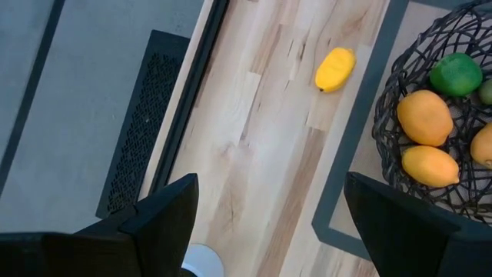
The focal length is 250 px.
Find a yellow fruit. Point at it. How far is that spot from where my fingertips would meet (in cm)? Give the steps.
Where the fingertips would meet: at (271, 184), depth ~ 11.0 cm
Yellow fruit: at (423, 110), depth ~ 31.7 cm
Forward = object depth - fingertip depth = 31.7 - 11.0 = 20.7 cm
Right of the fingertips ~ 21.5 cm
Down from the fingertips ~ -5.9 cm
Total distance = sqrt(forward**2 + right**2 + down**2) = sqrt(20.7**2 + 21.5**2 + (-5.9)**2) = 30.4 cm
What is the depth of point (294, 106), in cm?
40.4
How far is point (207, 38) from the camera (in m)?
0.420
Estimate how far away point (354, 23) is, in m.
0.395
